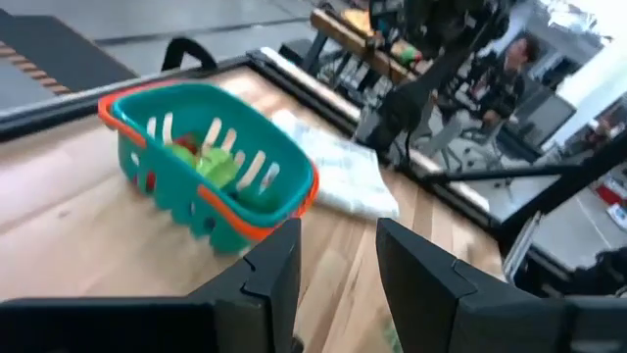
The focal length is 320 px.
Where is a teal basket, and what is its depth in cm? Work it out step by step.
Position in the image: (155, 114)
Endpoints: (158, 207), (246, 105)
Size in pixels = √((246 − 158)² + (207 − 105)²) = 135 px
Actual size ≈ 17.0 cm
Distance = focal length × actual size ÷ size in pixels = 320 × 17.0 ÷ 135 = 40.3 cm
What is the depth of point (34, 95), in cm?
148.1
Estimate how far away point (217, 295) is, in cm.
5.7
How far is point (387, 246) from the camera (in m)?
0.093
